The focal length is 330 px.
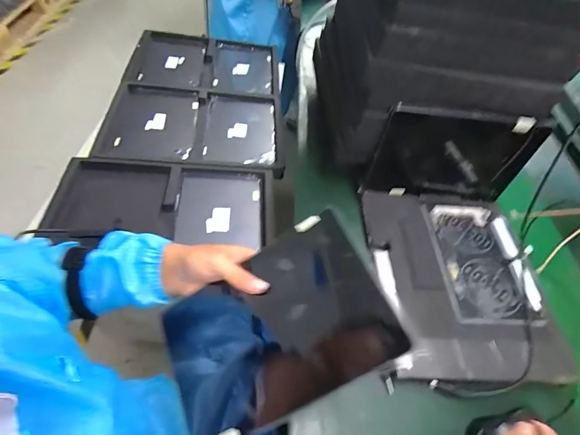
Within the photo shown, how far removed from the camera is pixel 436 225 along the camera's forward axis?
0.564m

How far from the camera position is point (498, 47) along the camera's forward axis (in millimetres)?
442

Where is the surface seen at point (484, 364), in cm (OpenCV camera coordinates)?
(25.9, 19.5, 43.6)

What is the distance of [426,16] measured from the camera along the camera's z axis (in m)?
0.402

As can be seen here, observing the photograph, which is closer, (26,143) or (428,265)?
(428,265)

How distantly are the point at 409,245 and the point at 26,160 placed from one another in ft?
5.395

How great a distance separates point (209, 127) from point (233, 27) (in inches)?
23.96

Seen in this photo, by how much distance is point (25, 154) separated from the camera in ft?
4.686

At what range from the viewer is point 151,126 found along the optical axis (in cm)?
76.3

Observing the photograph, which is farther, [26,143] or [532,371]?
[26,143]

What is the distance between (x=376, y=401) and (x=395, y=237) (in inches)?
9.62

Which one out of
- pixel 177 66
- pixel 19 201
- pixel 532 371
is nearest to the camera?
pixel 532 371

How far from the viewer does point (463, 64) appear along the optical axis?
1.490 ft

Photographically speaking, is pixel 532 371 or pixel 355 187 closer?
pixel 532 371

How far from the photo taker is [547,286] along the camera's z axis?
0.550 m

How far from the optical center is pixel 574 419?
63.8cm

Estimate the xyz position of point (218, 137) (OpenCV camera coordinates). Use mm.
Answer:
(-173, -193, 787)

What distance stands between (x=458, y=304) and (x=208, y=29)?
66.05 inches

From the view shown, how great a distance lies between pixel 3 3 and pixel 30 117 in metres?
0.583

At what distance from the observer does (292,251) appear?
0.367m

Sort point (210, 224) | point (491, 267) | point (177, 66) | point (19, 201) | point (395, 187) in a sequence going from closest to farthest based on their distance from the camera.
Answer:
point (491, 267), point (395, 187), point (210, 224), point (177, 66), point (19, 201)

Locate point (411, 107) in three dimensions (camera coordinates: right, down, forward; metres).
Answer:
(0.175, -0.159, 0.472)

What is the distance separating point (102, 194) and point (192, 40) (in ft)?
1.937
